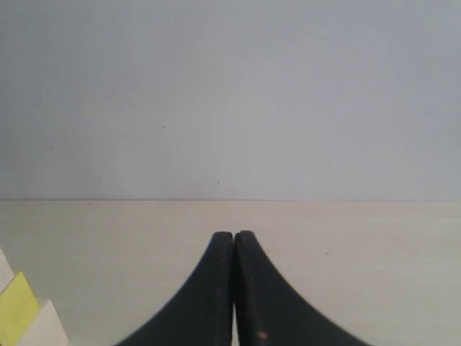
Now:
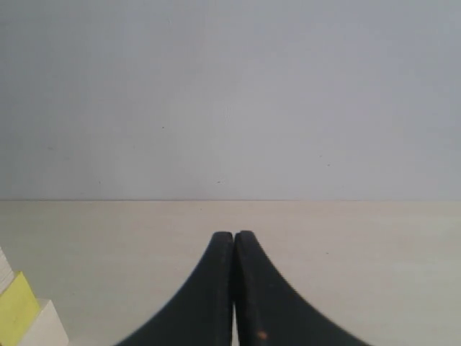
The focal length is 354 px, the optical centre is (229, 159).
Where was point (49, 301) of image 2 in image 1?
[48, 301]
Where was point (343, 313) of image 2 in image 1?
[342, 313]
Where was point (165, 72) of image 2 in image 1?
[165, 72]
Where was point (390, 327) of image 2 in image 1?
[388, 327]
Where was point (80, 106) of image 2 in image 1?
[80, 105]
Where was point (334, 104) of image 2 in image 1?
[334, 104]
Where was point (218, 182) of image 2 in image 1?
[218, 181]
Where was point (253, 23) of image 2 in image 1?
[253, 23]
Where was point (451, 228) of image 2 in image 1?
[450, 229]
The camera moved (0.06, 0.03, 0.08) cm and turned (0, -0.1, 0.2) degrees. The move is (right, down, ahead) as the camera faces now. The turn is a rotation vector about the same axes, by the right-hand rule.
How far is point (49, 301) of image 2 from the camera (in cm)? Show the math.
In image 1: (48, 301)
Lens distortion: small
With the camera's turn undone = (48, 301) rotated by (0, 0.1, -0.2) degrees = (49, 302)
Disparity in y = 302 - 301 = 1 px, too small to triangulate
Estimated depth ~ 42.9 cm
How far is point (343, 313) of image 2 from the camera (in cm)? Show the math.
In image 1: (342, 313)
Lens distortion: small
With the camera's turn undone = (342, 313) rotated by (0, 0.1, -0.2) degrees = (343, 313)
Disparity in x = 343 - 343 = 0 px, too small to triangulate
Estimated depth ~ 47.4 cm
